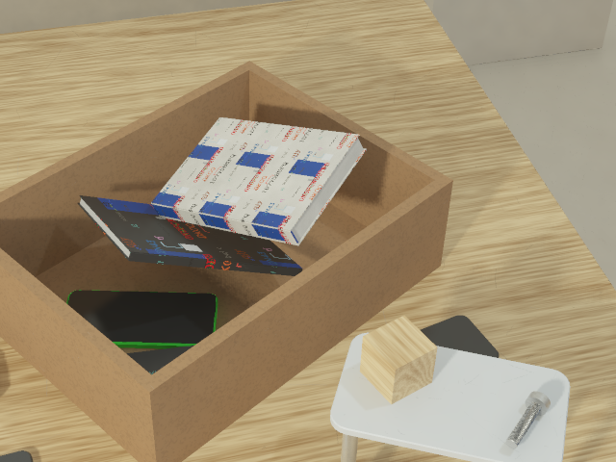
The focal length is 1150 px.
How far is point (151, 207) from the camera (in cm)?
120.5
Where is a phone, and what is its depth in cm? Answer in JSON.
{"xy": [148, 317], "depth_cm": 116.2}
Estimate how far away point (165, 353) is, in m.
1.12
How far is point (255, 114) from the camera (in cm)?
133.7
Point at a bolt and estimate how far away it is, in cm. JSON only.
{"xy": [534, 408], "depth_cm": 92.7}
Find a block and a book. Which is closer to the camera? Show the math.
Block: pixel (397, 359), depth ~ 92.3 cm
Book: pixel (183, 240), depth ~ 114.2 cm
Compare the depths: 92.3 < 114.2
Answer: block
